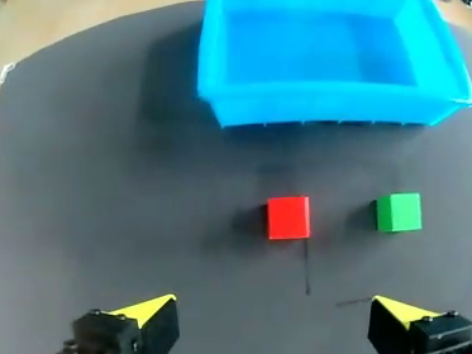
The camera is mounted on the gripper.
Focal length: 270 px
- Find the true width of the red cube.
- I'd say 32 mm.
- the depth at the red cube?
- It's about 195 mm away.
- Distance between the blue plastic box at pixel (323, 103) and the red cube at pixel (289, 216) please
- approx 91 mm
